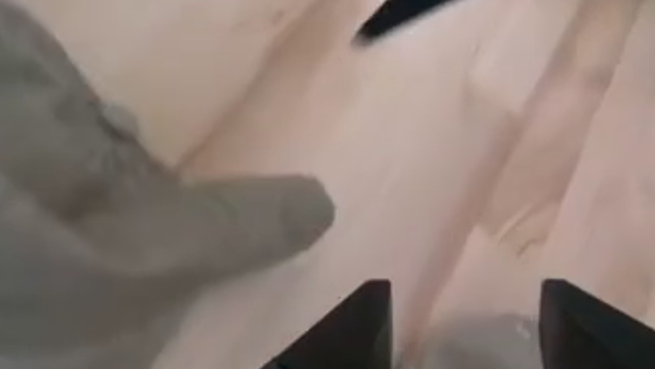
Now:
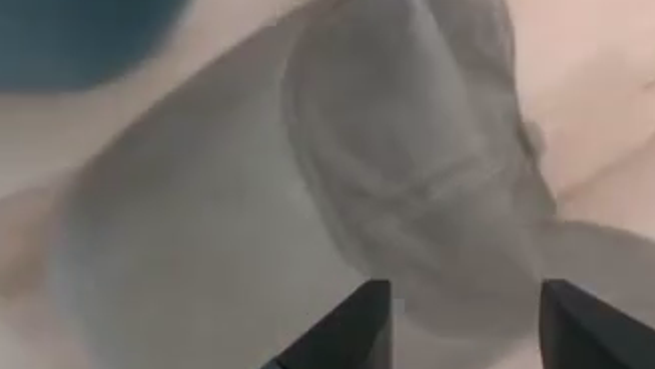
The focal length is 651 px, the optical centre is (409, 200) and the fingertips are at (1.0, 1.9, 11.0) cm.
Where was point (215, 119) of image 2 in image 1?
out of view
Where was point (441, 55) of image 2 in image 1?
out of view
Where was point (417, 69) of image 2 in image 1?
out of view
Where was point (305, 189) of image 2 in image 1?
out of view
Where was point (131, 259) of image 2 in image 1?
out of view
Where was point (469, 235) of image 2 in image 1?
[2, 255]
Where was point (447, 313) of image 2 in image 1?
[36, 333]
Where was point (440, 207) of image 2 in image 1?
out of view
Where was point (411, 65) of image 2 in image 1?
out of view
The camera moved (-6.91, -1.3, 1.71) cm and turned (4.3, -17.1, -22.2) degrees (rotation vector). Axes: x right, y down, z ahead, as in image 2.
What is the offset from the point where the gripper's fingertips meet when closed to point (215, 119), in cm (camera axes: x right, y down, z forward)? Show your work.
Match in image 1: out of view, so can't triangulate
Estimated depth ≈ 18.5 cm
Right of the camera = (x - centre x) * depth / focal length = (215 - 409) * 18.5 / 651 = -5.5 cm
Down from the camera = (y - centre y) * depth / focal length = (119 - 200) * 18.5 / 651 = -2.3 cm
From the fingertips = (right, down, depth) - fingertips = (-5.5, -2.3, 18.5) - (1.0, 1.9, 11.0) = (-6.5, -4.2, 7.5) cm
Would closing now pinch that exact spot? no
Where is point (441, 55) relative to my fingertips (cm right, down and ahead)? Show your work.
Match in image 1: out of view, so can't triangulate
Estimated depth ≈ 17.8 cm
Right of the camera = (x - centre x) * depth / focal length = (441 - 409) * 17.8 / 651 = 0.9 cm
Down from the camera = (y - centre y) * depth / focal length = (55 - 200) * 17.8 / 651 = -4.0 cm
From the fingertips = (right, down, depth) - fingertips = (0.9, -4.0, 17.8) - (1.0, 1.9, 11.0) = (-0.1, -5.9, 6.8) cm
Would closing now pinch that exact spot? no
